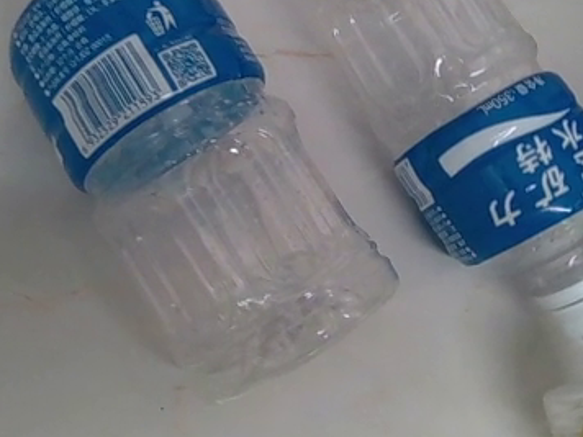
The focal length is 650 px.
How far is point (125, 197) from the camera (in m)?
0.17
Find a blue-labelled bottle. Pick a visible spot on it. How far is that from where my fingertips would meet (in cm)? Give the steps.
Where the fingertips would meet: at (260, 423), depth ≈ 9.4 cm
Blue-labelled bottle: at (254, 270), depth ≈ 15.5 cm
Ahead = object depth − fingertip depth = 15.5 − 9.4 = 6.1 cm
Right of the fingertips ≈ 0.0 cm
Down from the fingertips ≈ -1.4 cm
Total distance = √(ahead² + right² + down²) = √(6.1² + 0.0² + (-1.4)²) = 6.3 cm
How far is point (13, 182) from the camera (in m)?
0.20
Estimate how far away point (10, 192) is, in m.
0.20
